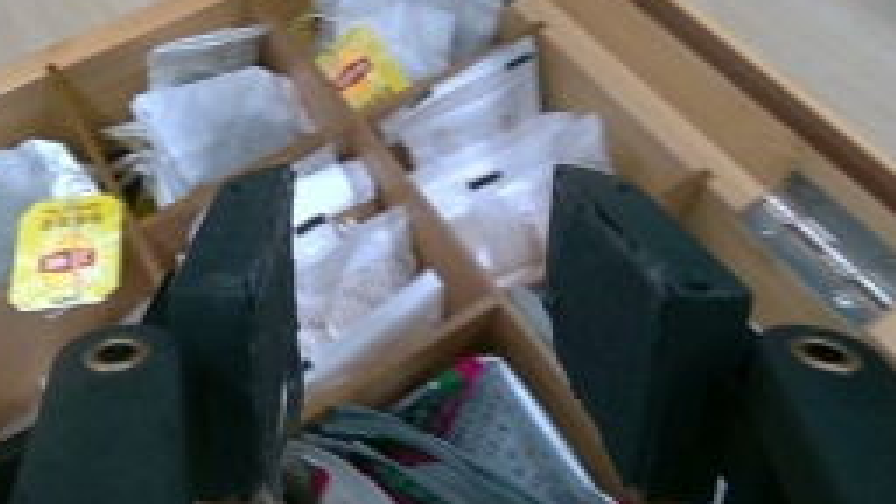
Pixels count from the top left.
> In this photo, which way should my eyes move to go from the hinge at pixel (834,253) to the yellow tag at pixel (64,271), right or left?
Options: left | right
left
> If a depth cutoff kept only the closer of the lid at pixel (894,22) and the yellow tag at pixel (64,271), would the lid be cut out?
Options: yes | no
yes
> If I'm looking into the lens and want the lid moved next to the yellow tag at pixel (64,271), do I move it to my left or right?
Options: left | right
right
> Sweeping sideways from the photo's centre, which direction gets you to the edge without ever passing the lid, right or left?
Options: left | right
left
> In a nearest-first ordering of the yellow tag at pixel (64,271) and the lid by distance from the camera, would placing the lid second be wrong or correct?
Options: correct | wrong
correct
